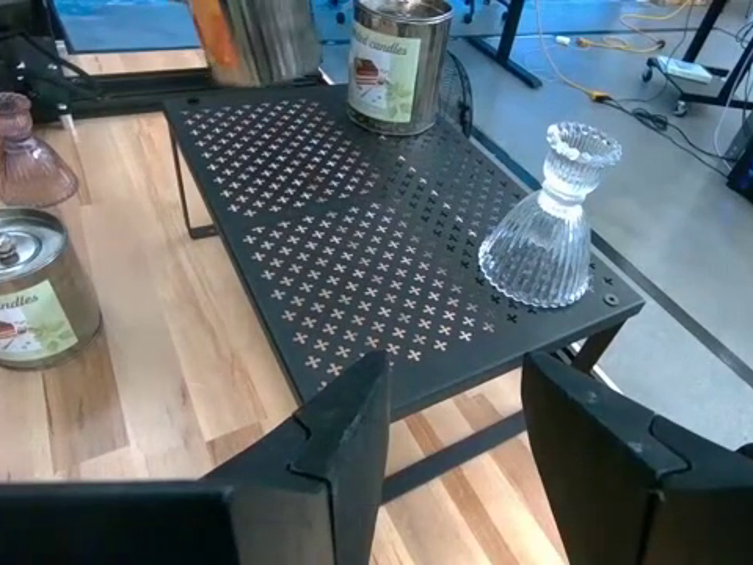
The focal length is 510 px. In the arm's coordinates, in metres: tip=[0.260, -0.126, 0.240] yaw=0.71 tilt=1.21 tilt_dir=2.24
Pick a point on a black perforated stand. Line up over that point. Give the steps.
Black perforated stand: at (355, 212)
Going straight down, the gripper lands: below the picture
Offset right in the picture ≈ -0.038 m
Offset up in the picture ≈ 0.207 m
Picture right, in the arm's axes = (cos(yaw), sin(yaw)) = (cos(0.71), sin(0.71)) = (0.758, 0.652)
Picture up, in the arm's axes = (-sin(yaw), cos(yaw)) = (-0.652, 0.758)
Move = offset right × picture right + offset up × picture up = -0.038 × (0.758, 0.652) + 0.207 × (-0.652, 0.758) = (-0.164, 0.132) m
Target = tip + move = (0.260, -0.126) + (-0.164, 0.132) = (0.096, 0.006) m
Length of the move = √((-0.164)² + 0.132²) = 0.211 m
Lined up before moving (within 0.02 m)? 0.211 ≥ 0.02, so no
